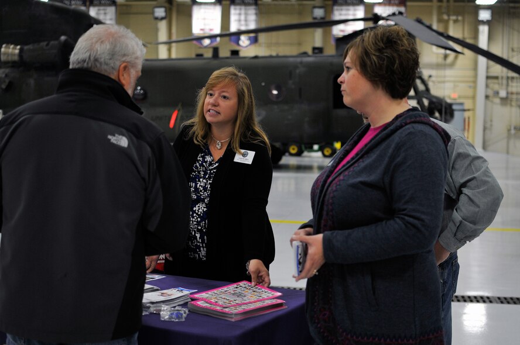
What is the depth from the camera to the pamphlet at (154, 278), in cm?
251.6
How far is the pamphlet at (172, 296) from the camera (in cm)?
212.1
